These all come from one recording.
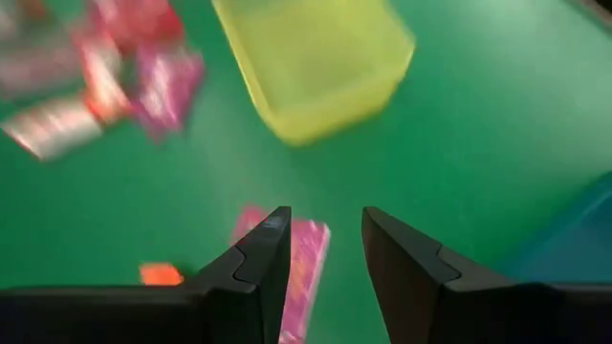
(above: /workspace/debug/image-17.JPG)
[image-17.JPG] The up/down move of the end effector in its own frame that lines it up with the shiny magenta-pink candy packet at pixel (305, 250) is 8.8 centimetres down.
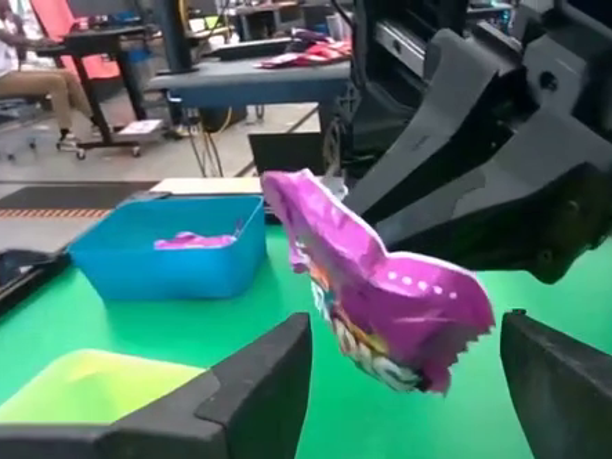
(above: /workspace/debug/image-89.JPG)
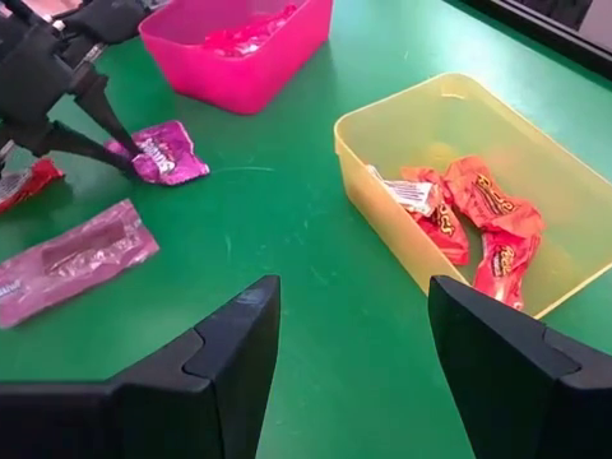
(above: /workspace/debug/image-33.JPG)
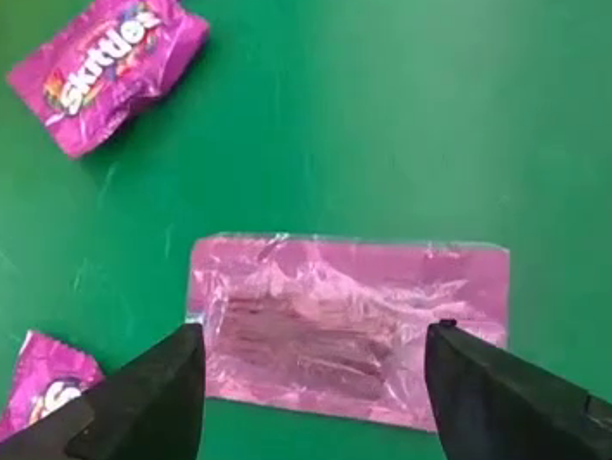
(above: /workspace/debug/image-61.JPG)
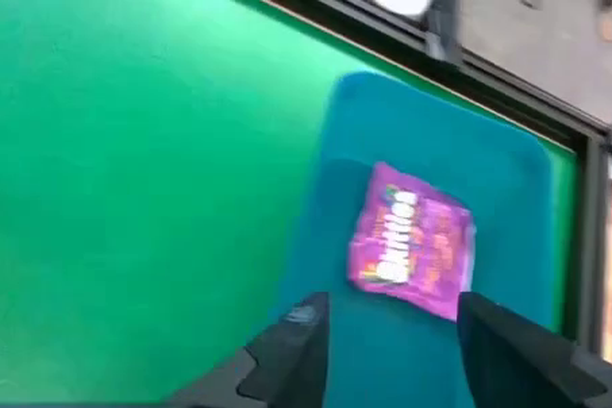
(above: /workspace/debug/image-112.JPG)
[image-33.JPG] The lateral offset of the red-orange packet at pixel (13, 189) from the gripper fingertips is 26.7 centimetres left.
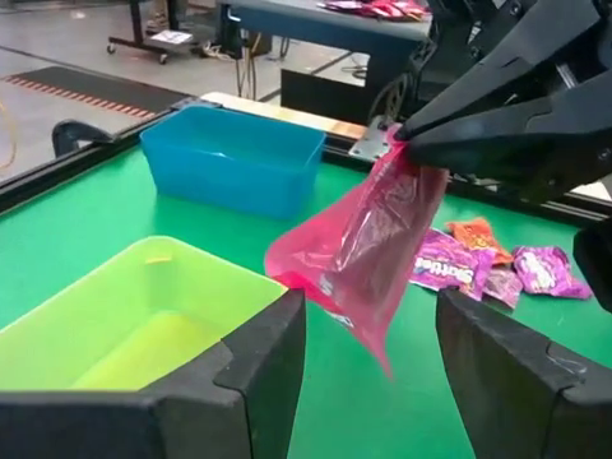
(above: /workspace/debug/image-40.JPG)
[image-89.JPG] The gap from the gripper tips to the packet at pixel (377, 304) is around 2.0 centimetres.
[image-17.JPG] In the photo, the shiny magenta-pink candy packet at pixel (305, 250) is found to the left of the gripper.
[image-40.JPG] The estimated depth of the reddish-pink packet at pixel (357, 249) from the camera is 12.5 centimetres.
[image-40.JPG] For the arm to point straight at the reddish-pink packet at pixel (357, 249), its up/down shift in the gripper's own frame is 0.8 centimetres up.
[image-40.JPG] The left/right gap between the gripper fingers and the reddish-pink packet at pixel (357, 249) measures 0.3 centimetres left.
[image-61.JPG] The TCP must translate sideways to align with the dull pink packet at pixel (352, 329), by 1.9 centimetres right.
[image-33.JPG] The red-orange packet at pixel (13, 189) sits 33.5 centimetres from the camera.
